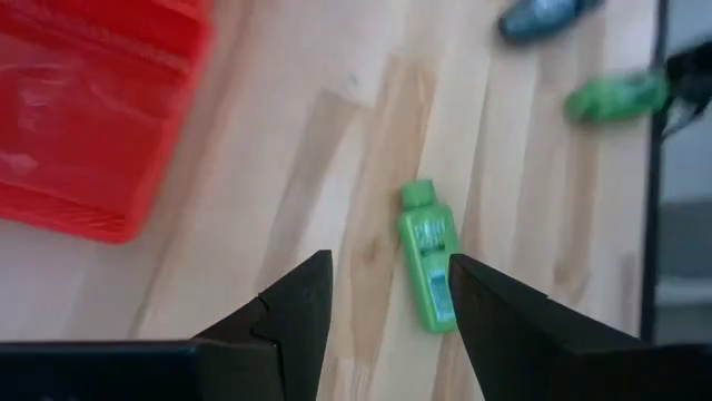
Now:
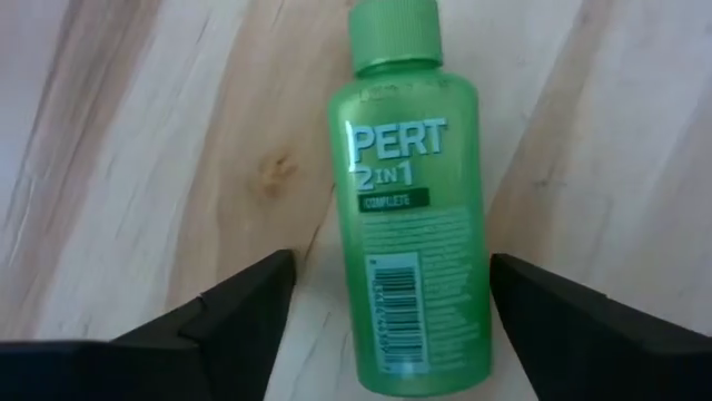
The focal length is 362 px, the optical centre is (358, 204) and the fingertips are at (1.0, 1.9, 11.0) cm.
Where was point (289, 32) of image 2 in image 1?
[373, 190]
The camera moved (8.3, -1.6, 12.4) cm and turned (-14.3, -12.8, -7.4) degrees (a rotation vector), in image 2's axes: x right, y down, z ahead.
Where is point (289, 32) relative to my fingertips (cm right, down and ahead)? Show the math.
Same point in image 1: (373, 190)
Lens distortion: small
Without the rotation = (373, 190) rotated by (14.3, 12.8, 7.4) degrees = (467, 102)
Parallax in x = 467 − 289 = 178 px
Pixels from centre = 467 − 358 = 109 px
Depth = (focal length × move right − pixels from centre × move ahead) ÷ parallax = (362 × 8.3 − 109 × 12.4) ÷ 178 = (3004.6 − 1351.6) ÷ 178 = 1653 ÷ 178 = 9.3 cm
Right of the camera = (x − centre x) × depth ÷ focal length = (289 − 358) × 9.3 ÷ 362 = -1.8 cm
Down from the camera = (y − centre y) × depth ÷ focal length = (32 − 204) × 9.3 ÷ 362 = -4.4 cm
Offset = (right, down, depth) − fingertips = (-1.8, -4.4, 9.3) − (1.0, 1.9, 11.0) = (-2.8, -6.3, -1.7) cm
Between the fingers? no
